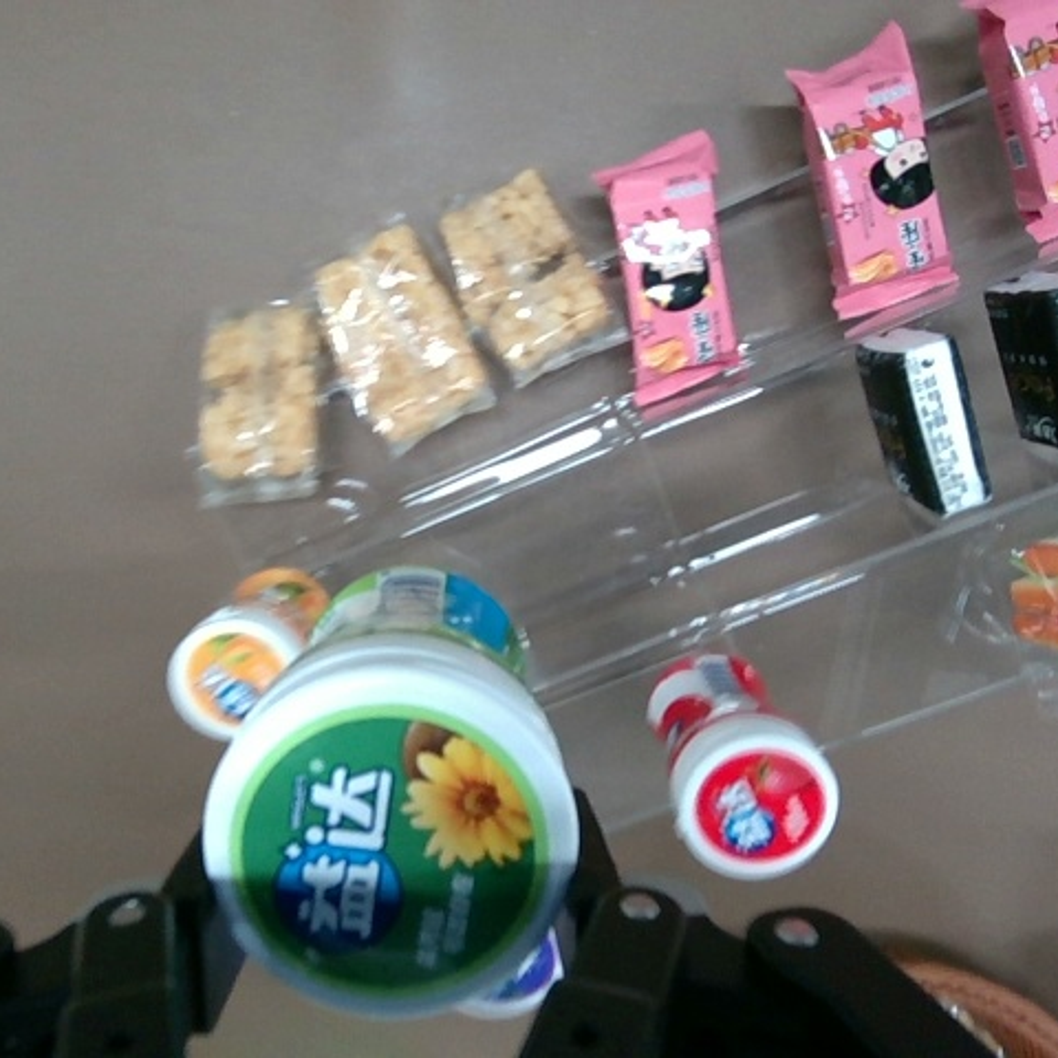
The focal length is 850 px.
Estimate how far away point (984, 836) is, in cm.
54.6
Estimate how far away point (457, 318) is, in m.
0.45
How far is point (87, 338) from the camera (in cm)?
49.8
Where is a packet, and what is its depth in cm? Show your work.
Location: (865, 131)
Opposite edges: (848, 60), (896, 300)
Size in the image = √((896 - 848)² + (300 - 60)²) = 245 px
True size ≈ 11.6 cm
Depth = focal length · true size / size in the image = 850 · 11.6 / 245 = 40.2 cm
